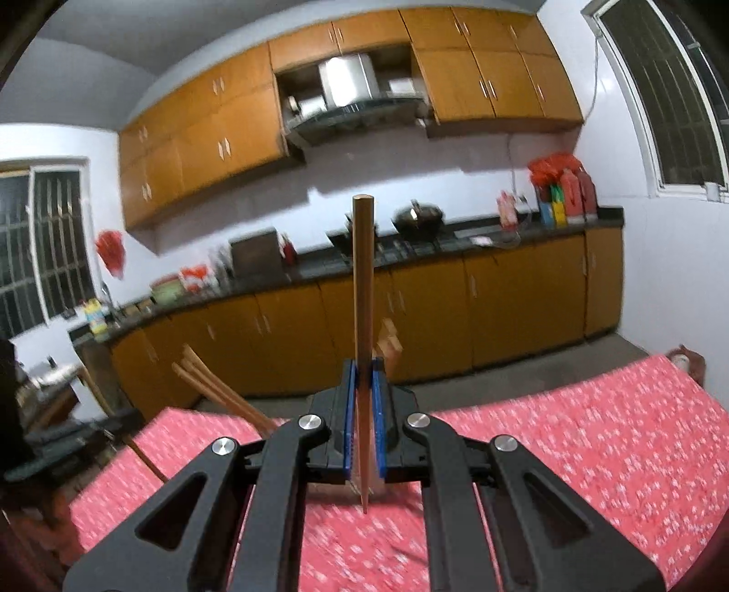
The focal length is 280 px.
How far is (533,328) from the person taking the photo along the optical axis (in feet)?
4.639

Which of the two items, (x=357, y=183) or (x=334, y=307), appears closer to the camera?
(x=334, y=307)

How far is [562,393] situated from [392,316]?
3.594 ft

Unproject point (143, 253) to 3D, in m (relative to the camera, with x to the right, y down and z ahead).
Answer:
(-2.014, -0.384, 1.972)

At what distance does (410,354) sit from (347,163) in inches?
52.83

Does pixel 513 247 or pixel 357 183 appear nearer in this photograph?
pixel 513 247

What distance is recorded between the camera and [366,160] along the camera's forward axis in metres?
1.806

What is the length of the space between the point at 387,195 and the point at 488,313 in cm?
103.8

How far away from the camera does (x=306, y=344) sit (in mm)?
1560

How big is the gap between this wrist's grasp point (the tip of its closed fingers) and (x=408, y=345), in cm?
142.1

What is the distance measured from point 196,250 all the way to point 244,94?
53.36 inches

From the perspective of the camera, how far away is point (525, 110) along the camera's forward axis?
125.8cm

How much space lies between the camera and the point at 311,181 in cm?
188.0

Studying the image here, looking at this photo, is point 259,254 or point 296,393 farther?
point 259,254

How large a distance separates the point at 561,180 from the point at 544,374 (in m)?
1.231

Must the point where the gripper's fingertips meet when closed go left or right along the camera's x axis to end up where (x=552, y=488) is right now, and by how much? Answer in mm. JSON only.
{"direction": "right", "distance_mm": 45}

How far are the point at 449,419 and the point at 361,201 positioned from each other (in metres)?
0.448

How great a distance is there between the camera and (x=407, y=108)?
139.6 cm

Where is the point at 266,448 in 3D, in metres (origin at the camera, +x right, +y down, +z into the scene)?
(-0.027, 0.042, 0.066)

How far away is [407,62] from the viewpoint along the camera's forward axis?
1.474m

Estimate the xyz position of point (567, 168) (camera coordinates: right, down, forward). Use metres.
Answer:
(1.363, -0.854, 1.369)

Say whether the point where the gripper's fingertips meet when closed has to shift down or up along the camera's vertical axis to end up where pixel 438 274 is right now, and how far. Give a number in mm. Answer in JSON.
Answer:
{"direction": "up", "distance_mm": 143}

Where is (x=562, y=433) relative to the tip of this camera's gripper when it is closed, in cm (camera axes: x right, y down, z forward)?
(30.6, 17.7, 18.6)

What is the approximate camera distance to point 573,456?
0.870ft

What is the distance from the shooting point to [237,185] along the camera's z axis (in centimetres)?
184.0
